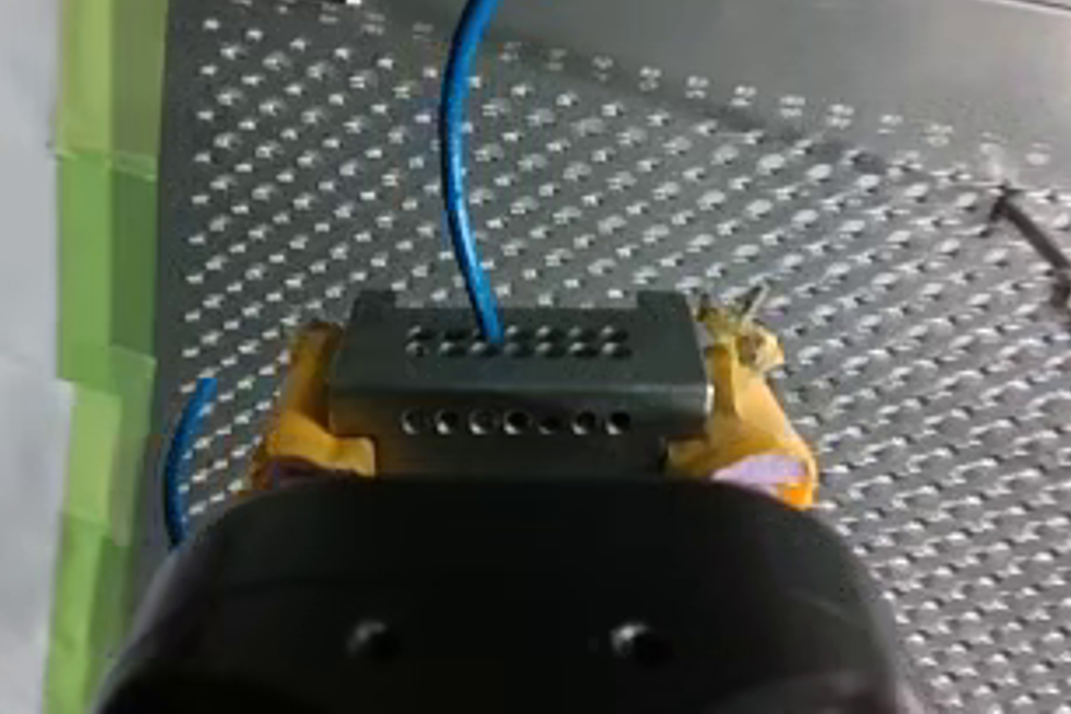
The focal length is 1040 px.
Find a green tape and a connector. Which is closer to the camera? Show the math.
Green tape: pixel (103, 138), depth ≈ 48.5 cm
Connector: pixel (519, 376), depth ≈ 12.0 cm
Comparison: 12.0 < 48.5
Answer: connector
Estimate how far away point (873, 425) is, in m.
0.48
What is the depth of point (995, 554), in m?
0.49
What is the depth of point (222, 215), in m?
0.49
